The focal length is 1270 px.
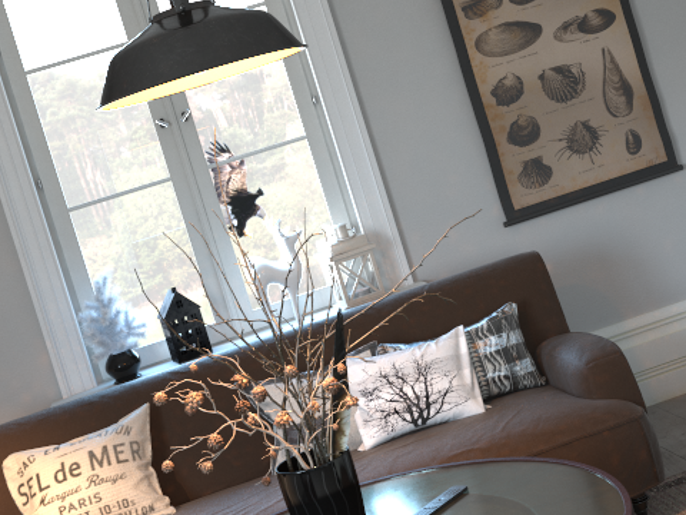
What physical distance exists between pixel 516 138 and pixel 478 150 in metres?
0.16

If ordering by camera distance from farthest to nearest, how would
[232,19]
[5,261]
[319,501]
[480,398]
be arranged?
[5,261]
[480,398]
[319,501]
[232,19]

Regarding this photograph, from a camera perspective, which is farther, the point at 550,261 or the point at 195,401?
the point at 550,261

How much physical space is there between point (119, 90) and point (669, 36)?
3.16 metres

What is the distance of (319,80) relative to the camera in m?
4.99

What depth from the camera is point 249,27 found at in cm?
270

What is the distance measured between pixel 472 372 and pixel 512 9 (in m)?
1.62

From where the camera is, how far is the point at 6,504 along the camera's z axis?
4288 millimetres

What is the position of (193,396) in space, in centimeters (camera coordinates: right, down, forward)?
(-33, 31, 284)

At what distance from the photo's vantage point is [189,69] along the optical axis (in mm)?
2623

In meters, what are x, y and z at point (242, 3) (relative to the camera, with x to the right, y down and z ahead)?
(-0.40, -1.01, 4.98)

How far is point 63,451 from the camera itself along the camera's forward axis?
420 cm

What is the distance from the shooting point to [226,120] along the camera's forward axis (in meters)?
5.00

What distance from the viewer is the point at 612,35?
513 centimetres

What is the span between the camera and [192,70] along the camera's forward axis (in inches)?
103

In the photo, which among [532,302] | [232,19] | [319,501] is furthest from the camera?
[532,302]

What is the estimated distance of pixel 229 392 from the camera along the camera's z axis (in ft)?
14.4

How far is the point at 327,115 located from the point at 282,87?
0.22 metres

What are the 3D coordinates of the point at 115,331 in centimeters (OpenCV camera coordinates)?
(-87, 28, 483)

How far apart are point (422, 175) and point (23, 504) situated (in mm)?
1985

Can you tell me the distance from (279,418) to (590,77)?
9.08ft

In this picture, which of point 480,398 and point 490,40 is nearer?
point 480,398

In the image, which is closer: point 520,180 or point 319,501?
point 319,501
